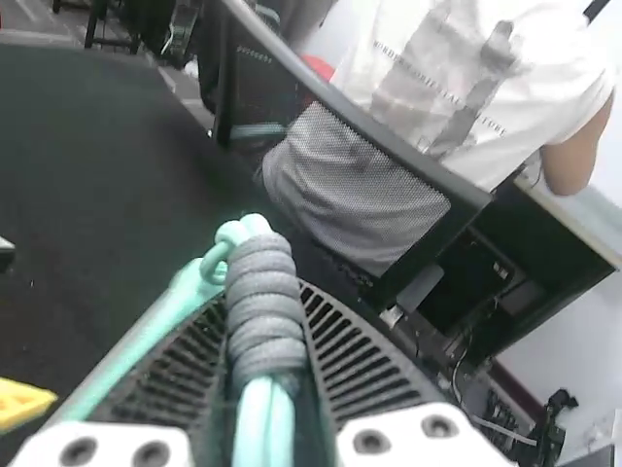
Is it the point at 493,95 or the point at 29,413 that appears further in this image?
the point at 493,95

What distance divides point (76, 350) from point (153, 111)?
343mm

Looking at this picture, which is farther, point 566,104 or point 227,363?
point 566,104

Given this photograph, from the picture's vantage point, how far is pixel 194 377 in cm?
9.1

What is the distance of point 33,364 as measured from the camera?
0.992 ft

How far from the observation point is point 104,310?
0.353 metres

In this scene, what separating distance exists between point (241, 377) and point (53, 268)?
1.080 feet

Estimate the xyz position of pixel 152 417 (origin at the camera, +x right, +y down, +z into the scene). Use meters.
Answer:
(-0.031, 0.033, 0.080)

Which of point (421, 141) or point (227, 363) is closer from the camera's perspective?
point (227, 363)

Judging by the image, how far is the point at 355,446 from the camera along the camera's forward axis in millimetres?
73

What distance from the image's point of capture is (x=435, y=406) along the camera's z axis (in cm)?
8.1

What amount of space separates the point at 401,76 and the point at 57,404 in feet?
1.726

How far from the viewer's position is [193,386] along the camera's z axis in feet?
0.290

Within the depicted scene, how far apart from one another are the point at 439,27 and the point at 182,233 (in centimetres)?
41.3

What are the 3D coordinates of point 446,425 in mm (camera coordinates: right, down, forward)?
(22, 34, 79)

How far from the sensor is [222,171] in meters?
0.548

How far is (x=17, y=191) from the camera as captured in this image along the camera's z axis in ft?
1.270
